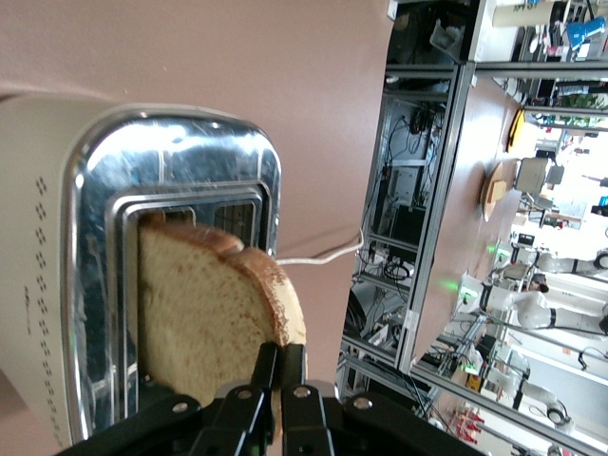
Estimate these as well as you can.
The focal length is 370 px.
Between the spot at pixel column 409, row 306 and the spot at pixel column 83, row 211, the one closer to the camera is the spot at pixel column 83, row 211.
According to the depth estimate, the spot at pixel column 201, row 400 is 21 centimeters from the camera.
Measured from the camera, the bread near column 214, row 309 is 18 centimeters away.
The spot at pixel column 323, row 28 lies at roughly 56 centimeters from the camera.
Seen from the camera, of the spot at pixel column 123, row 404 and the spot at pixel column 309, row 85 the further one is the spot at pixel column 309, row 85.
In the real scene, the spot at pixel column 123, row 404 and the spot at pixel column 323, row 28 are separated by 55 centimeters, point to point.
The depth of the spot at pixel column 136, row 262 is 20 centimeters.
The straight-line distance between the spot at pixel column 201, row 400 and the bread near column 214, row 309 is 6 centimeters.
